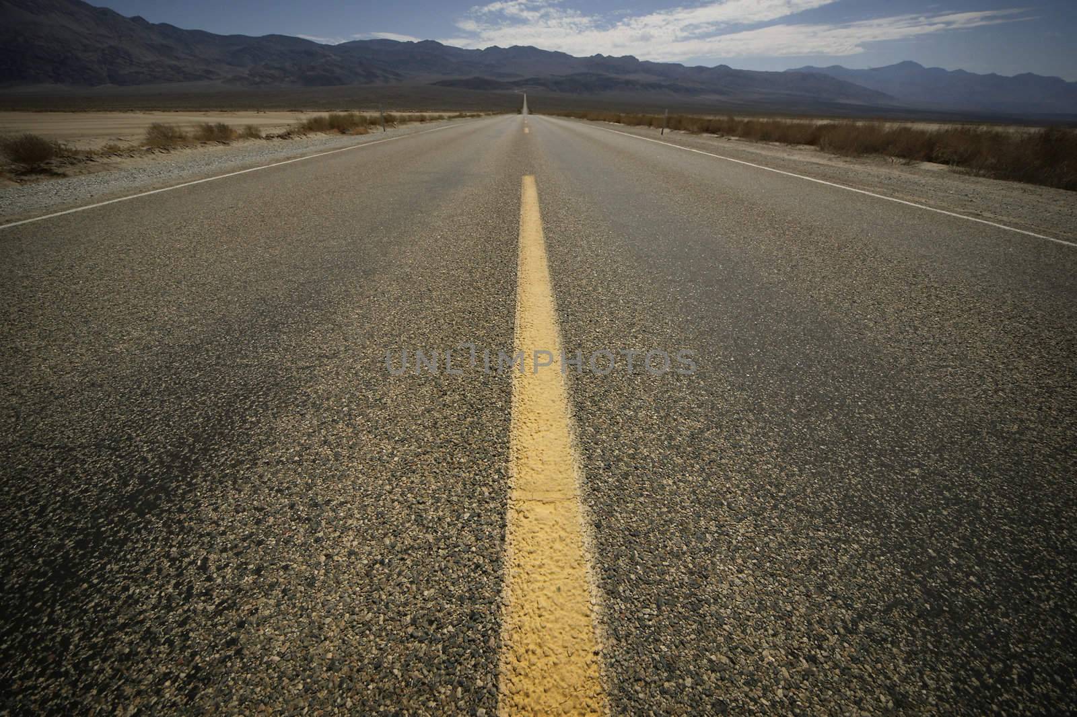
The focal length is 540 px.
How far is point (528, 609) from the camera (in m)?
0.730
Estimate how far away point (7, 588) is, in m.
0.735
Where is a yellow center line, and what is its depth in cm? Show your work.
Location: (546, 516)
Edge pixels: (529, 175), (554, 713)
Span in pixels = √((554 - 529)² + (713 - 175)²) = 539 px
Actual span ≈ 75.0 cm
Distance = focal length · actual span / span in pixels = 540 · 75.0 / 539 = 75.1 cm
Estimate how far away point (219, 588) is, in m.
0.735
